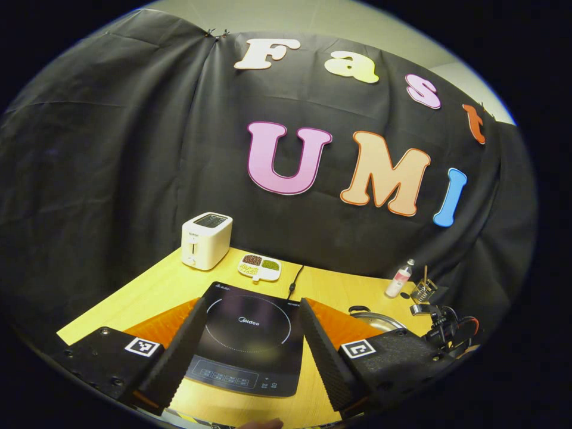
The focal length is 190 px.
camera-to-surface at 361,148 distance ... 619 mm
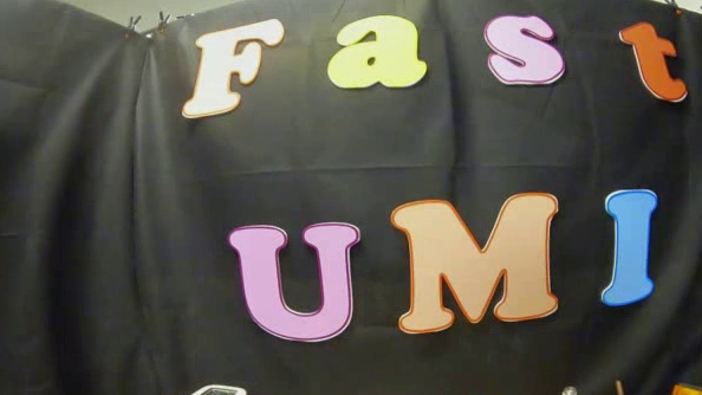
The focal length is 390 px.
camera-to-surface at 166,348 distance ... 839 mm
